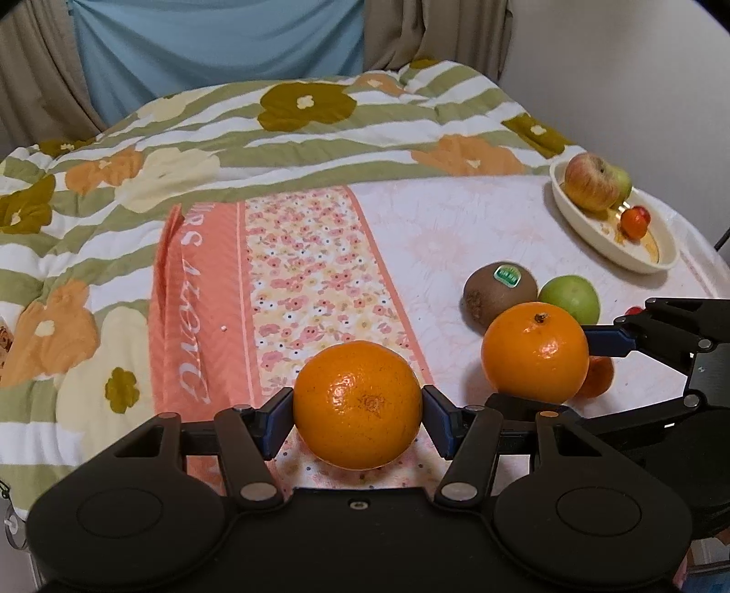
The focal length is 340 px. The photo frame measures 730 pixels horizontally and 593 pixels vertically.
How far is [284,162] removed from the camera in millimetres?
671

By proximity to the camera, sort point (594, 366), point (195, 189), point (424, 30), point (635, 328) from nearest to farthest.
point (635, 328) → point (594, 366) → point (195, 189) → point (424, 30)

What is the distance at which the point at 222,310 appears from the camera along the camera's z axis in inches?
9.49

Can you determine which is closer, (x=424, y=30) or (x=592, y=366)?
(x=592, y=366)

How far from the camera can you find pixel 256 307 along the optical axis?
0.245 meters

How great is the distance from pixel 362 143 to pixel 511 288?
64.1 cm

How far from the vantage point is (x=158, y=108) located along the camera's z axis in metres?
0.831

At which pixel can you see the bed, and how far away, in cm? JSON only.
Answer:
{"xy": [456, 237], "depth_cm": 29.7}

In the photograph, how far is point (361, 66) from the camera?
1.176 metres

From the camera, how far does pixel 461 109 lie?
0.797 metres

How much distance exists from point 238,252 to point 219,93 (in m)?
0.890

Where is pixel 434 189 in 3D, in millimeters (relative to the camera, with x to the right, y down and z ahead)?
(79, -135, 338)

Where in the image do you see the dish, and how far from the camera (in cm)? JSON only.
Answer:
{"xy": [589, 228], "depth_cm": 27.9}

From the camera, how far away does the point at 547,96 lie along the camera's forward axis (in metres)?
0.993

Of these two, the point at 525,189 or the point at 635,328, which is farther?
the point at 525,189

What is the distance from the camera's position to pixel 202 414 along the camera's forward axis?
0.555ft

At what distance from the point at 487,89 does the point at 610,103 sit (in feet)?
1.474

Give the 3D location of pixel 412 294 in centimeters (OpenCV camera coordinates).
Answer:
(4.0, -1.7, 25.8)

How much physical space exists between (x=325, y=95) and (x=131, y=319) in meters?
0.732
